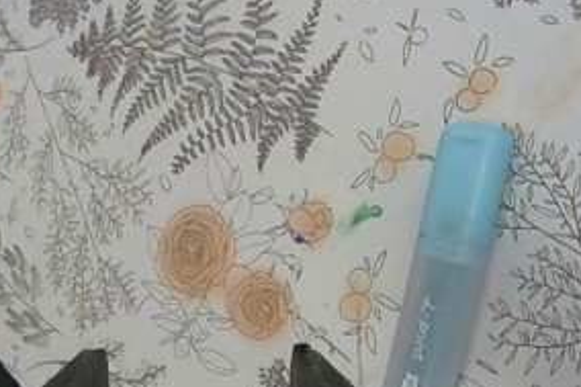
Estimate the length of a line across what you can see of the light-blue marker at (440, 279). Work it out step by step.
True size ≈ 2.3 cm
Endpoints: (410, 272), (482, 289)
Size in the image = √((482 − 410)² + (289 − 272)²) = 74 px
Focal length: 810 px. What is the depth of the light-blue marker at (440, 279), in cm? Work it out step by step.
Depth = focal length × true size ÷ size in the image = 810 × 2.3 ÷ 74 = 25.2 cm
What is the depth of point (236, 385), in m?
0.32
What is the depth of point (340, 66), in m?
0.31
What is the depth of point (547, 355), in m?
0.26
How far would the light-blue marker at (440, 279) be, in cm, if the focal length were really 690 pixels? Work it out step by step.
Depth = focal length × true size ÷ size in the image = 690 × 2.3 ÷ 74 = 21.4 cm
